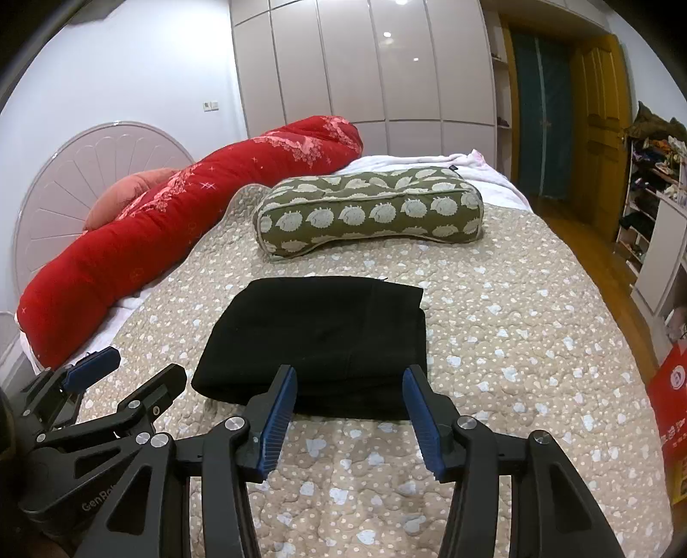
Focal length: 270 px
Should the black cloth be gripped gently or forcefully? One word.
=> Gently
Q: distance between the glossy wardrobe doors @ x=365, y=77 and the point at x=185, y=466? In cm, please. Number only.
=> 223
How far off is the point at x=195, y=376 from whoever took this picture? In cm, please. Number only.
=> 21
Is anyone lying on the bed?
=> No, nobody is.
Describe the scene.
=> A bedroom is seen from behind a black gripper with blue finger pads. A folded black cloth lies on a bed with a patterned quilted cover, with red and green cushions behind it. Pale wardrobe doors line the back wall, and a wooden door stands open on the right.
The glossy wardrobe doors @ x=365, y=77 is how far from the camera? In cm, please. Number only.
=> 159
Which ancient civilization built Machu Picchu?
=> The Inca civilization built Machu Picchu.
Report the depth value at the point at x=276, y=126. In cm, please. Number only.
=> 202
